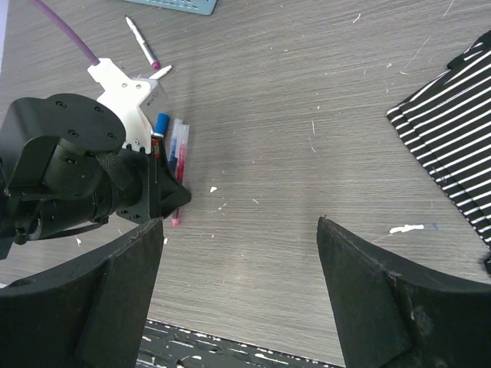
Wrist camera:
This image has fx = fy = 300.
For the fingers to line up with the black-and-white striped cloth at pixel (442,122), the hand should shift 0.202 metres right.
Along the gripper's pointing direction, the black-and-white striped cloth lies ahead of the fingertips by 0.158 metres.
